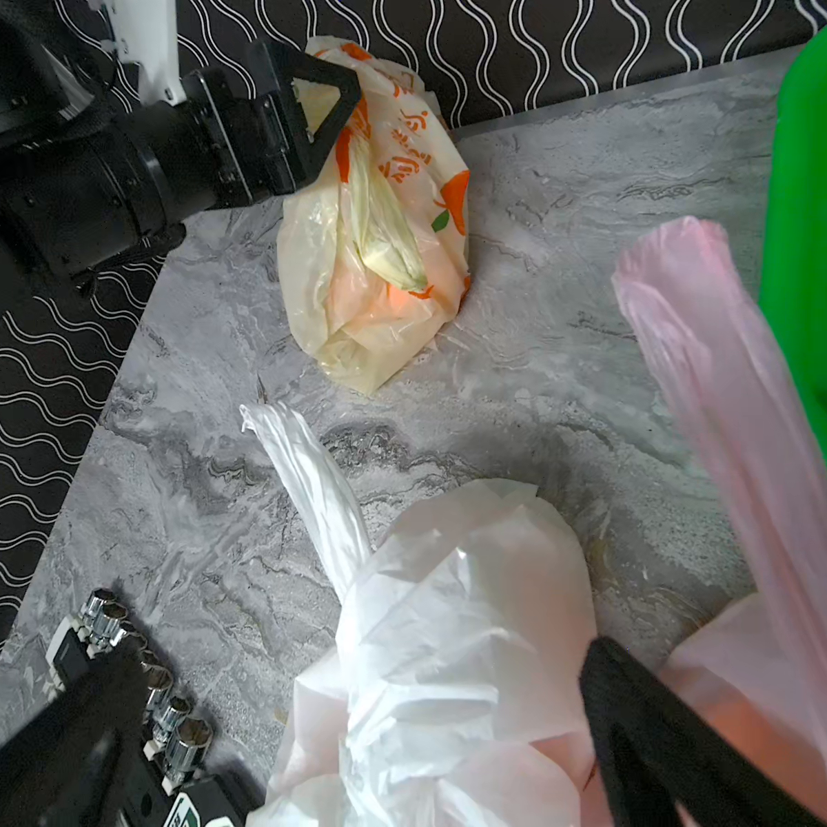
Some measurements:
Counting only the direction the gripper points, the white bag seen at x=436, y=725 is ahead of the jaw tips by five centimetres.
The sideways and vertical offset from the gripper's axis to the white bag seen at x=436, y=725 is three centimetres to the right and ten centimetres down.
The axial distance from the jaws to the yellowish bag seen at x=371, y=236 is twenty-nine centimetres.
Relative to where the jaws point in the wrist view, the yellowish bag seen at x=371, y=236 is four centimetres up.
